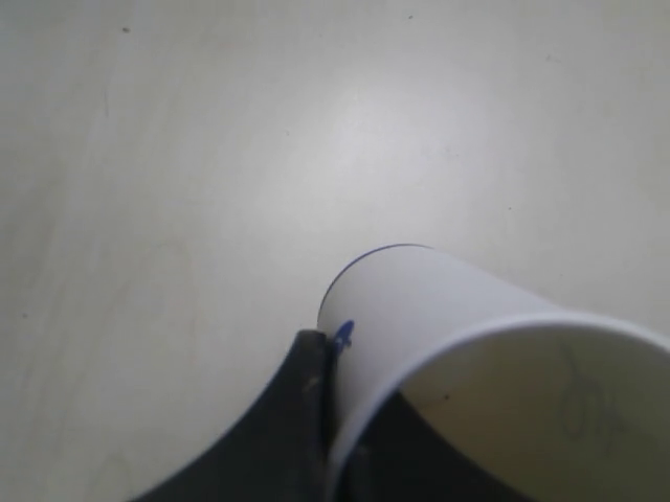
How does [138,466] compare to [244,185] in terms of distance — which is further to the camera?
[244,185]

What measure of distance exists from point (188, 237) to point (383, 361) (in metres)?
0.11

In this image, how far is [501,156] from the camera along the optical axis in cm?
22.5

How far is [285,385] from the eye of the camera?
0.09 metres

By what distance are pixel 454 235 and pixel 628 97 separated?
124 millimetres

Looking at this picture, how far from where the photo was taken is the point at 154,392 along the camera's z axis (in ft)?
0.54

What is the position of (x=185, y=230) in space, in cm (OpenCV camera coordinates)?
(-5.4, 0.1, 18.8)

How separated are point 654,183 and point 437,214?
10.4 cm

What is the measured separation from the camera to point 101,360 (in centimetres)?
16.5

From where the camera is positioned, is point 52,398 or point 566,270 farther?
point 566,270

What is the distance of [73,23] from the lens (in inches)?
8.71

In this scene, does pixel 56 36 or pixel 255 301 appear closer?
pixel 255 301

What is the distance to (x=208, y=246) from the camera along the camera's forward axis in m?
0.19

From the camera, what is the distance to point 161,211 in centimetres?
19.0

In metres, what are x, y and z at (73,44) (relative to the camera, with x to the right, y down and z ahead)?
(-0.108, -0.077, 0.217)

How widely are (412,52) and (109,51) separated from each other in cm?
13.4

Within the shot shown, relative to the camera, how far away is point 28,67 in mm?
209
